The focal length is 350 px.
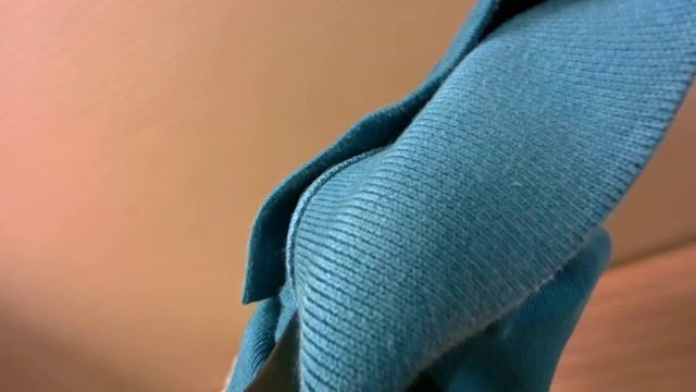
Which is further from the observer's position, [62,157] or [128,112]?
[62,157]

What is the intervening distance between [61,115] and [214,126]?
140 millimetres

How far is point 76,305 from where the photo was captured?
49.7 cm

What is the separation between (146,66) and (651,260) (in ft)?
1.605

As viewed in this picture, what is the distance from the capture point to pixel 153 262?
1.384 feet

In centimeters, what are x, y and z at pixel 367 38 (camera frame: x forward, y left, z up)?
(25.2, -1.3, 11.3)

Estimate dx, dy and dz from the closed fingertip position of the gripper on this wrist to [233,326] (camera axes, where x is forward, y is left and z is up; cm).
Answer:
(39.2, 15.8, -14.5)

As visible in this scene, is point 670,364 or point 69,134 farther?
point 69,134

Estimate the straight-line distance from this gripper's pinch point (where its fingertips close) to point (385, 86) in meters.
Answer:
0.215

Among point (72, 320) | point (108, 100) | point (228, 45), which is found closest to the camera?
point (228, 45)

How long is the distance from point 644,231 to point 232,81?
1.317 ft

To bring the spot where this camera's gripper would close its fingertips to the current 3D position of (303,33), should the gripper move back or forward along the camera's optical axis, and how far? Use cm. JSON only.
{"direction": "forward", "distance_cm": 15.7}

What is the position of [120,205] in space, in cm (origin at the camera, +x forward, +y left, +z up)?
(37.0, 24.1, -0.9)

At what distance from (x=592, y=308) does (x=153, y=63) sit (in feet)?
1.480

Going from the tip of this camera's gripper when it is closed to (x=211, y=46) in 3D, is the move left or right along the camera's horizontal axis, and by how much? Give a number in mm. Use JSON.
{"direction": "left", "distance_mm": 102}

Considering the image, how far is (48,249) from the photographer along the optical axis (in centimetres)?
42.6

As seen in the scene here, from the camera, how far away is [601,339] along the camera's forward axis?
1.044ft

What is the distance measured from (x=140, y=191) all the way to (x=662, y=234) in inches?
20.33

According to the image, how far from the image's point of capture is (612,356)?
304mm

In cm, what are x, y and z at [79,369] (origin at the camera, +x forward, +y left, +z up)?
(60.6, 46.6, -30.0)

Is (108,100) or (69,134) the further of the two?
(69,134)

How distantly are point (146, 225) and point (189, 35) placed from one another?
0.732ft

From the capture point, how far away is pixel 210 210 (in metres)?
0.364

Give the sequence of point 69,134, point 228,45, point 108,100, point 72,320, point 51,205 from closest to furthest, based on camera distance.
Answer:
point 228,45, point 108,100, point 69,134, point 51,205, point 72,320

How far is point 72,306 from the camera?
50.0 centimetres

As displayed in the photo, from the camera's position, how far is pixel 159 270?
0.429 meters

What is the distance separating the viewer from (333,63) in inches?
10.39
